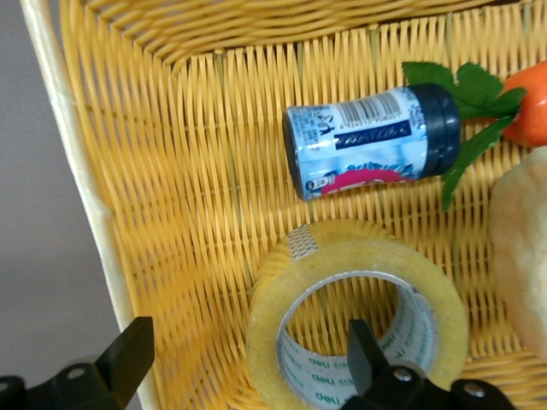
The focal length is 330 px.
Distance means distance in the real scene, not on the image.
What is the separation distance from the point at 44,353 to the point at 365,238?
221 millimetres

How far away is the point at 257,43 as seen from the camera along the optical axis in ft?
0.591

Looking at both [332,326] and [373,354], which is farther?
[332,326]

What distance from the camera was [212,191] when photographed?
0.199 m

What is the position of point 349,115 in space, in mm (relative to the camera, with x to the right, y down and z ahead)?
(34, -42, 152)

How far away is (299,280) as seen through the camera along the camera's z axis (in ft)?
0.507

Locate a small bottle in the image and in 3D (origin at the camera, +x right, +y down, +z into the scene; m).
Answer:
(367, 141), at (0.042, -0.029, 0.149)

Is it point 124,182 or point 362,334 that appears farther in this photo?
point 124,182

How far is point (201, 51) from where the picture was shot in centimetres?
18.0

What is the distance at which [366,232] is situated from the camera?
17.3 centimetres

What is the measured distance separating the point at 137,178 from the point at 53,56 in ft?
0.199

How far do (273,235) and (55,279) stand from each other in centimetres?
14.3

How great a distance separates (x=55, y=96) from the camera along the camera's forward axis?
0.135m

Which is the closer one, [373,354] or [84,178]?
[373,354]

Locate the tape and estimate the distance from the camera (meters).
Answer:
[359, 295], 0.212 meters

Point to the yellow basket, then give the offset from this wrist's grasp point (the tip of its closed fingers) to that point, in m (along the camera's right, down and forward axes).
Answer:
[163, 196], offset (-0.051, -0.065, 0.019)

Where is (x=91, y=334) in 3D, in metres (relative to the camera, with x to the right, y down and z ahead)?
(-0.122, 0.085, 0.216)

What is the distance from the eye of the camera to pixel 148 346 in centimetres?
14.4

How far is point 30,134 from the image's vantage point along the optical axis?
0.196 m

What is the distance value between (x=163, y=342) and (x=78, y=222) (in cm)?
9.5
